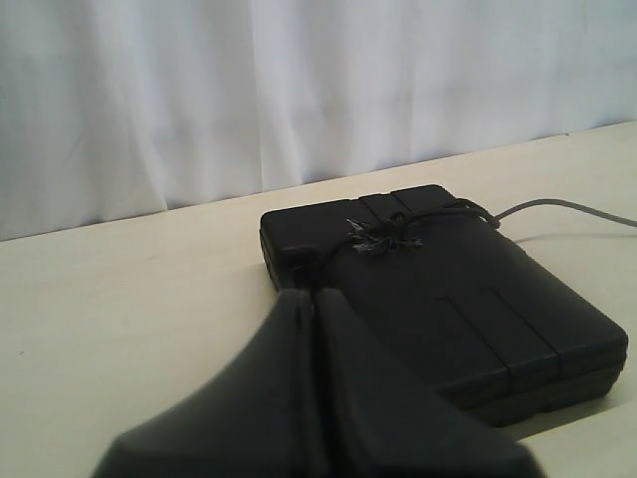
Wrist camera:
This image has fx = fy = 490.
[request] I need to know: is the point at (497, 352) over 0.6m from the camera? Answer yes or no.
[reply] no
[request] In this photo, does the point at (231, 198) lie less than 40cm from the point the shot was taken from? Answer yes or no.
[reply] no
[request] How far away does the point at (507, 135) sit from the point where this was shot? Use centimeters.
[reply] about 86.7cm
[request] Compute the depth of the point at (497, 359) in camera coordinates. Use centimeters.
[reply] about 32.8cm
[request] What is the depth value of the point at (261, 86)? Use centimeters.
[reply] about 66.4cm
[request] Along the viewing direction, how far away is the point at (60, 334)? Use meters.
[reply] about 0.464m
